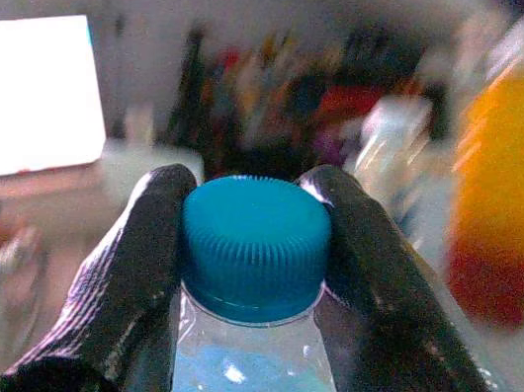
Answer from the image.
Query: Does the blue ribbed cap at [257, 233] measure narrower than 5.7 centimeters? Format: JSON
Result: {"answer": true}
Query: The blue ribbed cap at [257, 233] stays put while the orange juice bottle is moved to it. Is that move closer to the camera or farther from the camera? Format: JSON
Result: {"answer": "closer"}
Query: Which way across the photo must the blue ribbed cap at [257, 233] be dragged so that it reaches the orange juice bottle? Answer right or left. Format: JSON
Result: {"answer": "right"}
